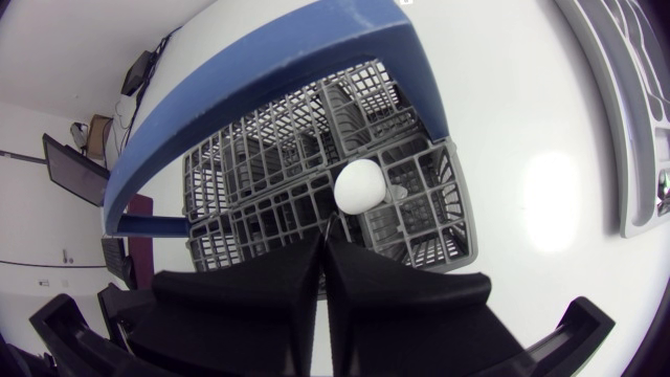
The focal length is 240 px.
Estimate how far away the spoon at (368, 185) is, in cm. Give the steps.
Real size ≈ 2.2 cm
Edge pixels: (359, 160), (375, 205)
Apparent size = √((375 − 359)² + (205 − 160)²) = 48 px
Depth = focal length × real size ÷ apparent size = 240 × 2.2 ÷ 48 = 11.0 cm
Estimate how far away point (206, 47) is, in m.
0.453
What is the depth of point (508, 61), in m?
0.186
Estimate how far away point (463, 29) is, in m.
0.212
